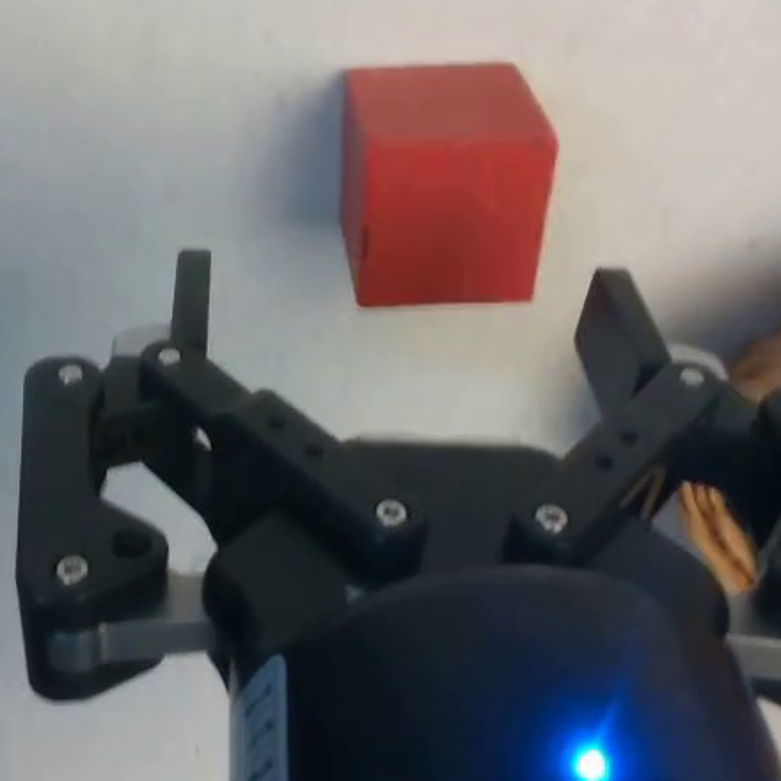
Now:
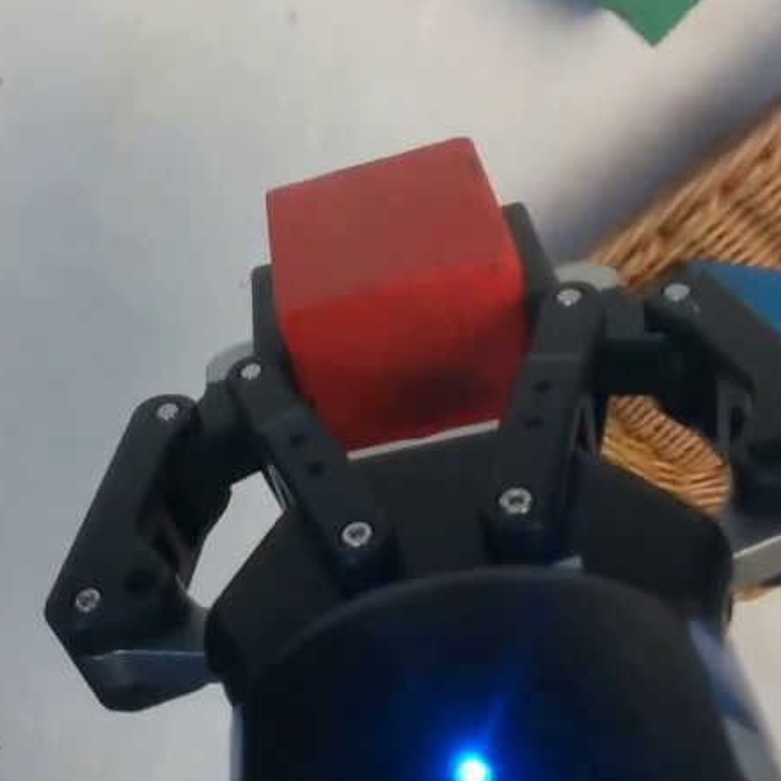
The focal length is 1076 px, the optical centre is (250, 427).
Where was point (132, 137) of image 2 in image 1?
[294, 81]
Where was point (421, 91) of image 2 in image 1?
[690, 72]
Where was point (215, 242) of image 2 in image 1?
hidden
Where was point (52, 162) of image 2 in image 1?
[177, 101]
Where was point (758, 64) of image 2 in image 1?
out of view
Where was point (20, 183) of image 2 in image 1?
[126, 124]
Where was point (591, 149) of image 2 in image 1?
out of view
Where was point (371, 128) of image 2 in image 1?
[612, 113]
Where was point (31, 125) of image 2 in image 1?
[159, 45]
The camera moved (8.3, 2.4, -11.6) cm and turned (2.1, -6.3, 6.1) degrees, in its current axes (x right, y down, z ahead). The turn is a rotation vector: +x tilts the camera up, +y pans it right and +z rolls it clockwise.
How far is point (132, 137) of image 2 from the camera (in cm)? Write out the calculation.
In image 1: (294, 81)
Lens distortion: small
With the camera's turn undone = (294, 81) rotated by (-2.1, 6.3, -6.1) degrees = (377, 112)
Shift in x = 377 - 132 = 245 px
Pixels from centre = 377 - 250 = 127 px
Depth = (focal length · move right - pixels from centre · move ahead) / shift = (1076 · 8.3 - 127 · (-11.6)) / 245 = (8930.8 - (-1473.2)) / 245 = 10404 / 245 = 42.5 cm
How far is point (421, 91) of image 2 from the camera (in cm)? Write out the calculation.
In image 1: (690, 72)
Lens distortion: small
With the camera's turn undone = (690, 72) rotated by (-2.1, 6.3, -6.1) degrees = (788, 46)
Shift in x = 788 - 421 = 367 px
Pixels from centre = 788 - 250 = 538 px
Depth = (focal length · move right - pixels from centre · move ahead) / shift = (1076 · 8.3 - 538 · (-11.6)) / 367 = (8930.8 - (-6240.8)) / 367 = 15171.6 / 367 = 41.3 cm
